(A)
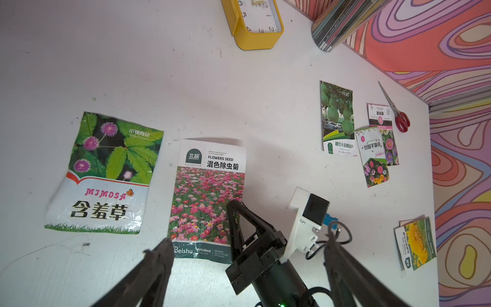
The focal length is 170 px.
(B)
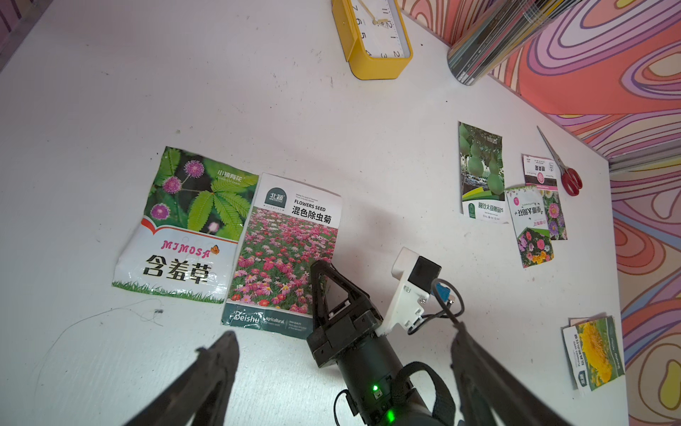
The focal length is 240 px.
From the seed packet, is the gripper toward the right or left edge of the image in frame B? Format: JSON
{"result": "right"}
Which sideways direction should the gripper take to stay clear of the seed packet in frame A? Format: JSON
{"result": "right"}
